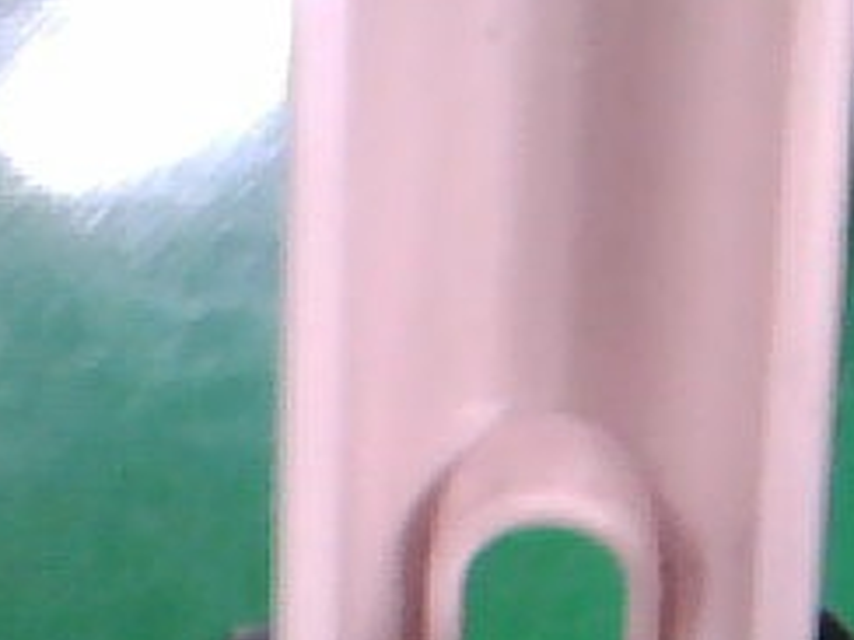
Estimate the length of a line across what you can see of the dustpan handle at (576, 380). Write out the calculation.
Physical size ≈ 3.2 cm
Opposite edges: (286, 377), (835, 384)
Apparent size = sqrt((835 - 286)^2 + (384 - 377)^2) = 549 px
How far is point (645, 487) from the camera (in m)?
0.113
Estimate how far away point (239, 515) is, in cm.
20.6
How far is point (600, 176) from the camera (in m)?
0.113
